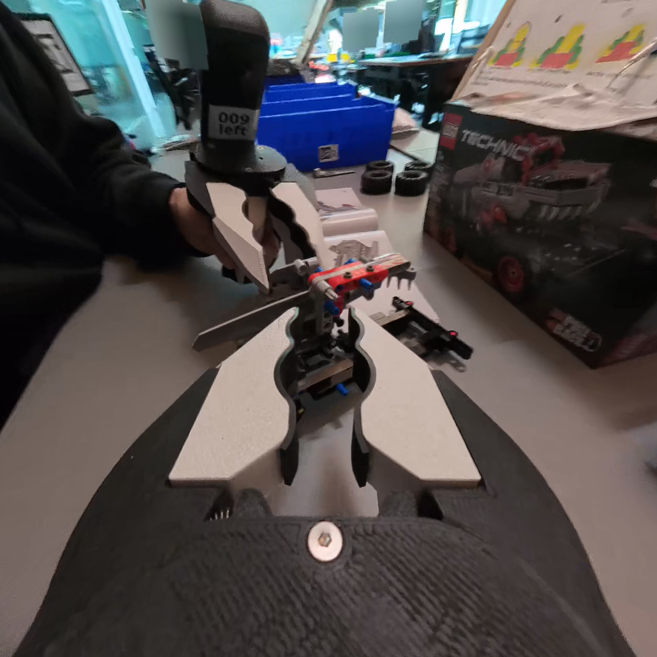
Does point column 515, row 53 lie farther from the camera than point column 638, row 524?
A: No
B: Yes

B: Yes

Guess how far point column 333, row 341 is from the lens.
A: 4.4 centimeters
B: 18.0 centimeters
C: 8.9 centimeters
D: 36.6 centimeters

B: 18.0 centimeters

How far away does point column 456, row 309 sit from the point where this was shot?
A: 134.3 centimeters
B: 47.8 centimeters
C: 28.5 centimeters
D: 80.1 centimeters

C: 28.5 centimeters

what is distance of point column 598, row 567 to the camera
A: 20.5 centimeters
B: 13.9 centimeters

B: 13.9 centimeters

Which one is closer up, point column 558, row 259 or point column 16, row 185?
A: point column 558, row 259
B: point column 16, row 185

A: point column 558, row 259

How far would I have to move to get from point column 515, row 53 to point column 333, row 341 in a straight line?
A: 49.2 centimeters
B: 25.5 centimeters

A: 49.2 centimeters

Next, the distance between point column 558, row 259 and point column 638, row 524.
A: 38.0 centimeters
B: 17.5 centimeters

B: 17.5 centimeters

